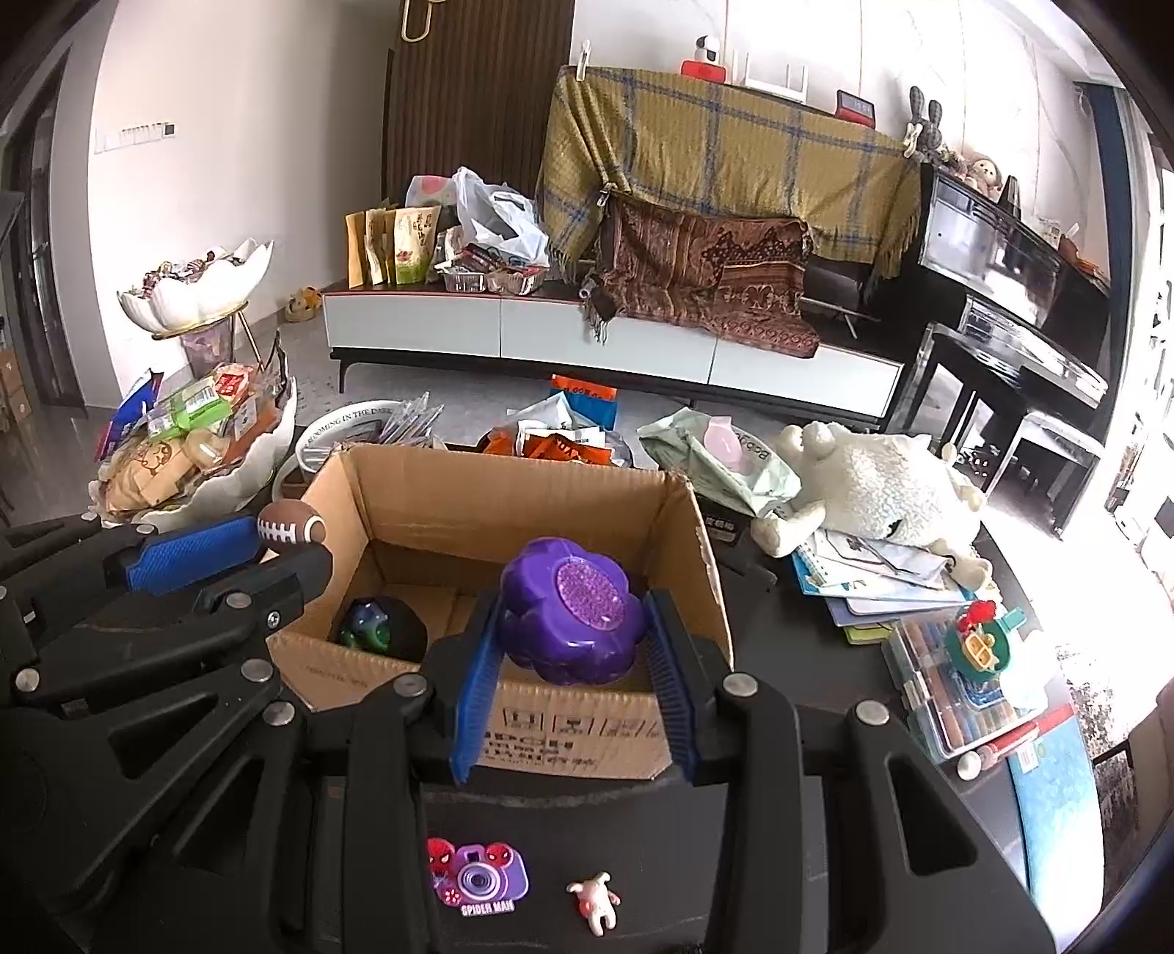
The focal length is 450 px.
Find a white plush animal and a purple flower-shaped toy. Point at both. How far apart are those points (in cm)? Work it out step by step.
White plush animal: pixel (866, 485), depth ≈ 37.5 cm
Purple flower-shaped toy: pixel (572, 624), depth ≈ 9.5 cm
Difference across the image ≈ 28.6 cm
Depth difference = 37.5 - 9.5 = 28.0 cm
Total distance = sqrt(difference across the image^2 + depth difference^2) = sqrt(28.6^2 + 28.0^2) = 40.0 cm
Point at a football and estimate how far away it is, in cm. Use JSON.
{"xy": [287, 521], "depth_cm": 12.9}
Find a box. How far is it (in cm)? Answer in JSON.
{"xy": [425, 528], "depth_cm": 29.5}
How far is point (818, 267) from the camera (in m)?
1.253
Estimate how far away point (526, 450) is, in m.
0.347
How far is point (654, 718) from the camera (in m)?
0.168
